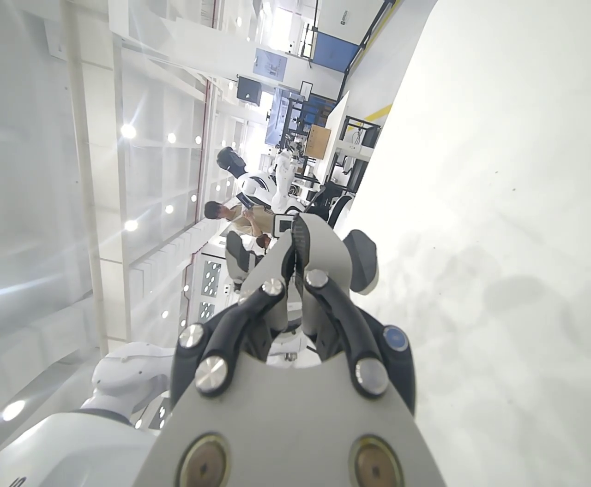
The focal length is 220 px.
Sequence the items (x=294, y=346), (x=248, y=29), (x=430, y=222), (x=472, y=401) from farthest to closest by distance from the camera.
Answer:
(x=248, y=29) > (x=294, y=346) > (x=430, y=222) > (x=472, y=401)

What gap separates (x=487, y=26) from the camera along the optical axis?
0.804ft

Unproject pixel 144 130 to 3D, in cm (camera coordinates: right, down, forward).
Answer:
(-267.7, -178.3, 354.2)

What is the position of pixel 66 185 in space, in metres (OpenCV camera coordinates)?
(-3.077, -0.636, 2.688)

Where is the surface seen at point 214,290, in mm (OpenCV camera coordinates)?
(-2196, 1490, 5399)

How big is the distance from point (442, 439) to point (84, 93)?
4.173 metres

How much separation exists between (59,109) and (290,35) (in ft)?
14.263

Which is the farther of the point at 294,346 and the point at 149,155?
the point at 149,155

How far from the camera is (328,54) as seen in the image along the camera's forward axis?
142.18 inches

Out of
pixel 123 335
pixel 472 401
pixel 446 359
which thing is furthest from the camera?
pixel 123 335

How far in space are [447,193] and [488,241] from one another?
8.5 centimetres

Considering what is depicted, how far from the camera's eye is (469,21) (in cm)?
27.8

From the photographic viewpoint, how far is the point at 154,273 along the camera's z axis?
13.835 ft

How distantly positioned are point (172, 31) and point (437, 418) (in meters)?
4.830

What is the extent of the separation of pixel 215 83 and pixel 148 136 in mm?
2030

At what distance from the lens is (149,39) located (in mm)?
2841

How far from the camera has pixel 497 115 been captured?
0.209 m

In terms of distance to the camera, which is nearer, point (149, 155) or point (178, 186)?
point (149, 155)

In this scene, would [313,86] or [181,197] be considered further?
[181,197]

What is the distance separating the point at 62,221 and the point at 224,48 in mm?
3482

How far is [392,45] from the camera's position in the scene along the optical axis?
2.128 m

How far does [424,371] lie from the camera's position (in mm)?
219

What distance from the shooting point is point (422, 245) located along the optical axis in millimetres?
273
